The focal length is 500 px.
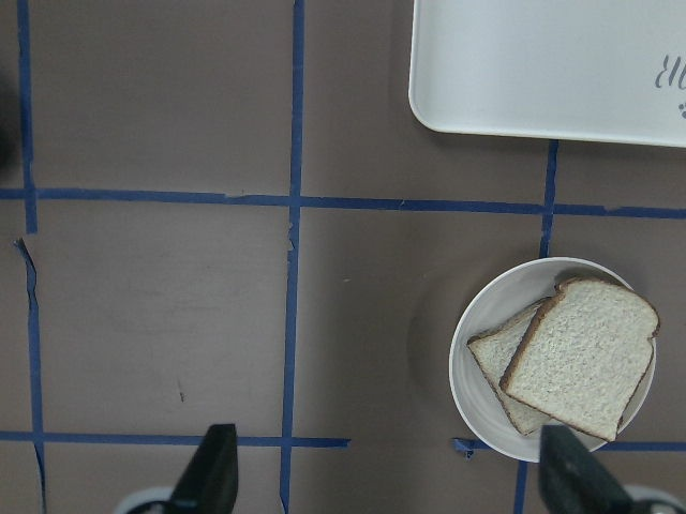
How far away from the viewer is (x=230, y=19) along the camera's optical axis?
44.2cm

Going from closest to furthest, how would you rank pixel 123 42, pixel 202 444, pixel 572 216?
pixel 202 444, pixel 123 42, pixel 572 216

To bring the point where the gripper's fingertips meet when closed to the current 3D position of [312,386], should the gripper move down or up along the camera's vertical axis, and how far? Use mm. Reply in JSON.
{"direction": "down", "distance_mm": 67}

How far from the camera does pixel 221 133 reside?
0.454 m

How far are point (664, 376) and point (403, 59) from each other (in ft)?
1.350

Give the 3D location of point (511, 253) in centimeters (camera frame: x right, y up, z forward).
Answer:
(16.0, 0.6, 48.1)

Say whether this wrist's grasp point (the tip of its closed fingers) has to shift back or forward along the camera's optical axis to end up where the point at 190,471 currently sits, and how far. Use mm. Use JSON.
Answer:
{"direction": "back", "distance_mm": 42}

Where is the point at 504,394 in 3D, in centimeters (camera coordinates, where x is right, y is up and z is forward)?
(15.2, -13.1, 47.8)

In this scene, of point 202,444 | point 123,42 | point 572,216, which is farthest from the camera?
point 572,216

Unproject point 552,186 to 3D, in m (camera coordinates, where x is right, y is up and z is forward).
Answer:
(0.197, 0.069, 0.473)

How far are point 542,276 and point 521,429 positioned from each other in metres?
0.150

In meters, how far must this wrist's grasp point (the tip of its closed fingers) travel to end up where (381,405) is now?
0.345

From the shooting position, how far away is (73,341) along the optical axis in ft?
1.548

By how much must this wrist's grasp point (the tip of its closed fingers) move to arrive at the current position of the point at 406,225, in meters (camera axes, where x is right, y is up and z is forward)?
(0.045, 0.089, 0.311)

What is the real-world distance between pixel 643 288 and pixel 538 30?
270 mm

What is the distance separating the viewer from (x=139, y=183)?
1.496 feet

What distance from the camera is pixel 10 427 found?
0.480 meters

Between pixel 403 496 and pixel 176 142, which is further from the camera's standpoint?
pixel 403 496

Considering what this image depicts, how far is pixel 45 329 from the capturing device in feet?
1.539

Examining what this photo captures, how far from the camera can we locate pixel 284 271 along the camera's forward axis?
1.549 ft

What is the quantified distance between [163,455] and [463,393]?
0.301 metres

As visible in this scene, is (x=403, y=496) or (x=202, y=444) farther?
(x=403, y=496)

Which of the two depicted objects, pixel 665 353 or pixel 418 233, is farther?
pixel 665 353

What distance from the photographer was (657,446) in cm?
51.6

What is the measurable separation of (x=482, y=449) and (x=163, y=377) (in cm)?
32.5

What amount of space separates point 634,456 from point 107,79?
24.99 inches

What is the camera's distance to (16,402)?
0.477 m
